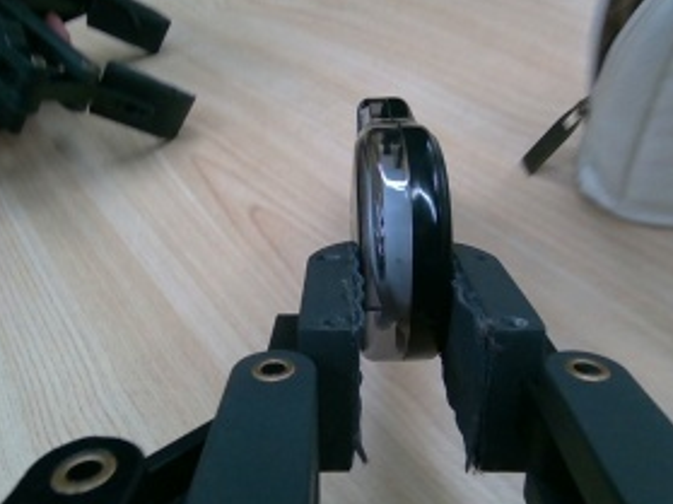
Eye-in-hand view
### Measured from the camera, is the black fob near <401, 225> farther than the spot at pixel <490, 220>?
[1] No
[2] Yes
1

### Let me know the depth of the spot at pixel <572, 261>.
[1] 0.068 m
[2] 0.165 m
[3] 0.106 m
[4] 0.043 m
2

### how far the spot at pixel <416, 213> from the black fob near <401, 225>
0.003 m.

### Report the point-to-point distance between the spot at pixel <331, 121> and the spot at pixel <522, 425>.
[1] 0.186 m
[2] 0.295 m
1

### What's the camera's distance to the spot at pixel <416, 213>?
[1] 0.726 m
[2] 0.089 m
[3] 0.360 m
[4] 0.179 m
2

